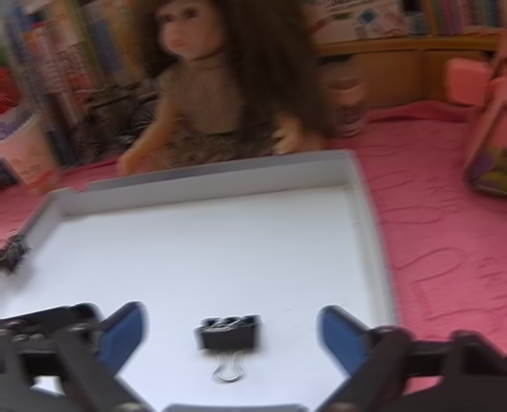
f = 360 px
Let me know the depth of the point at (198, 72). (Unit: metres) 0.330
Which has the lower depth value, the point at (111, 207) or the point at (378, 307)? point at (378, 307)
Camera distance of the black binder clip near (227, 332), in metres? 0.193
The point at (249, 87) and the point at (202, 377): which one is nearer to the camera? point at (202, 377)
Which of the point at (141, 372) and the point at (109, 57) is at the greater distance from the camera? point at (109, 57)
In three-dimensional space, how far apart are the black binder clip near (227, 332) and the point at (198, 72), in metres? 0.247
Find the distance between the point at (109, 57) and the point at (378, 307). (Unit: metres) 0.435
